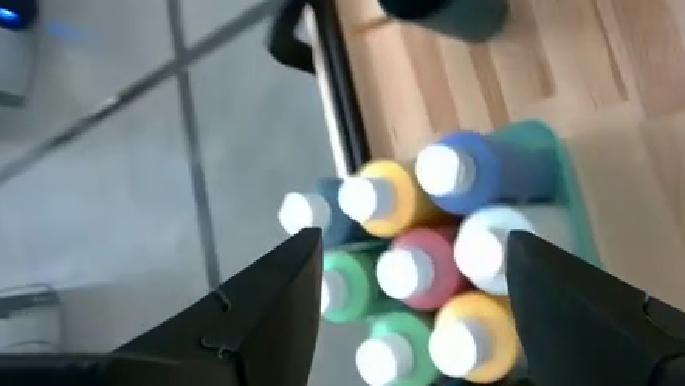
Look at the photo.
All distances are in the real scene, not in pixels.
From the spot at (506, 99) to the spot at (608, 53) it is 3.4 inches.
Along the camera's viewing axis, the spot at (51, 203) is 107.7 inches out.
The direct distance between the spot at (628, 358) and the spot at (51, 203) works out to 121.9 inches.
The distance between the lens and the spot at (196, 13) is 80.1 inches.
